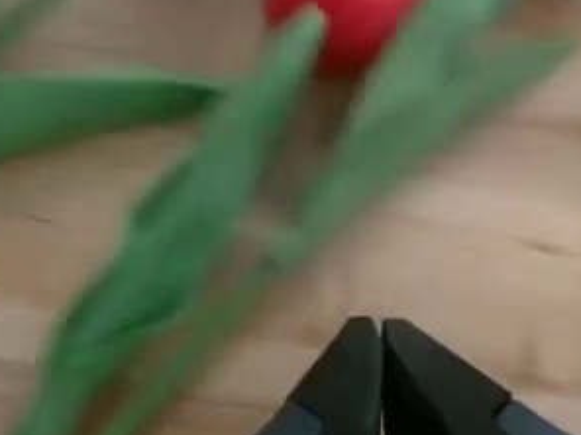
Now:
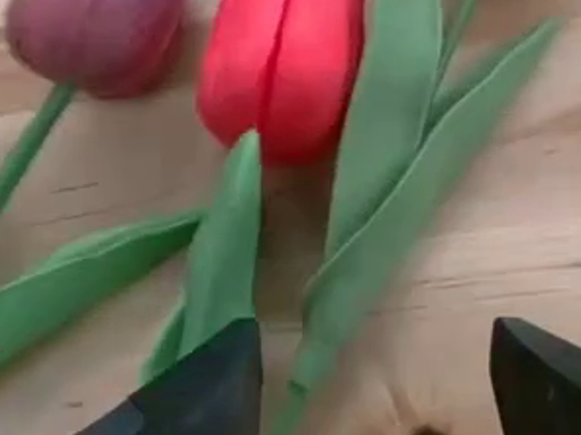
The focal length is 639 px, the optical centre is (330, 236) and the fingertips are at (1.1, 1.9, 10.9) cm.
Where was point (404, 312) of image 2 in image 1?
[374, 237]
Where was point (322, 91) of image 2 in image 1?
[379, 12]
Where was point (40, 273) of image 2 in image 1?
[68, 77]
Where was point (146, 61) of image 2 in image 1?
out of view
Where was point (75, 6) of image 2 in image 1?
out of view
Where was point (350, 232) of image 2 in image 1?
[364, 137]
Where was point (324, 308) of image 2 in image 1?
[317, 201]
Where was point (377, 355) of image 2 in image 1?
[342, 264]
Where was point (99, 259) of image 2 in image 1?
[127, 85]
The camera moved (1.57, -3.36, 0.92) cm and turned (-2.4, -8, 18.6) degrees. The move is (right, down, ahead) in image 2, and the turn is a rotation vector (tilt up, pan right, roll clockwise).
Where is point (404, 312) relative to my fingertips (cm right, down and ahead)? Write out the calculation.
Match in image 1: (374, 237)
Lens distortion: small
With the camera's turn undone = (374, 237) rotated by (2.4, 8, -18.6) degrees = (457, 181)
Disparity in y = 181 − 312 = -131 px
Pixels from centre = 181 − 236 = -55 px
Depth = (focal length × move down − pixels from centre × move ahead) ÷ disparity = (639 × (-3.36) − (-55) × 0.92) ÷ (-131) = (-2147.04 − (-50.6)) ÷ (-131) = -2096.44 ÷ (-131) = 16.0 cm
Right of the camera = (x − centre x) × depth ÷ focal length = (404 − 330) × 16.0 ÷ 639 = 1.9 cm
Down from the camera = (y − centre y) × depth ÷ focal length = (312 − 236) × 16.0 ÷ 639 = 1.9 cm
From the fingertips = (right, down, depth) − fingertips = (1.9, 1.9, 16.0) − (1.1, 1.9, 10.9) = (0.8, 0.0, 5.1) cm
Would closing now pinch that exact spot? no
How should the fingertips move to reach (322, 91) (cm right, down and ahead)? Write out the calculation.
Match in image 1: (379, 12)
Lens distortion: small
With the camera's turn undone = (379, 12) rotated by (2.4, 8, -18.6) degrees = (389, -40)
Disparity in y = -40 − 91 = -131 px
Pixels from centre = -40 − 236 = -276 px
Depth = (focal length × move down − pixels from centre × move ahead) ÷ disparity = (639 × (-3.36) − (-276) × 0.92) ÷ (-131) = (-2147.04 − (-253.92)) ÷ (-131) = -1893.12 ÷ (-131) = 14.5 cm
Right of the camera = (x − centre x) × depth ÷ focal length = (322 − 330) × 14.5 ÷ 639 = -0.2 cm
Down from the camera = (y − centre y) × depth ÷ focal length = (91 − 236) × 14.5 ÷ 639 = -3.3 cm
From the fingertips = (right, down, depth) − fingertips = (-0.2, -3.3, 14.5) − (1.1, 1.9, 10.9) = (-1.3, -5.2, 3.6) cm
Would closing now pinch that exact spot? no
